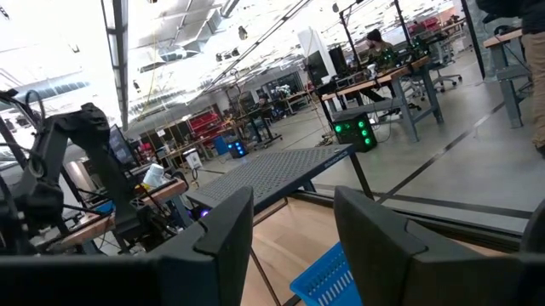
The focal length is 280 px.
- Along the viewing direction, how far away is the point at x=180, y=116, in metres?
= 4.716
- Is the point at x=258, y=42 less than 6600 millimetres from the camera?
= Yes.
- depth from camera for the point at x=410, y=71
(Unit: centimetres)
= 312.3
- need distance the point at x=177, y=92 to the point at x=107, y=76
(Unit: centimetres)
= 102.4
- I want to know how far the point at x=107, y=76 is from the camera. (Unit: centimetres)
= 405.0
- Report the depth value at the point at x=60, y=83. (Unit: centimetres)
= 382.8
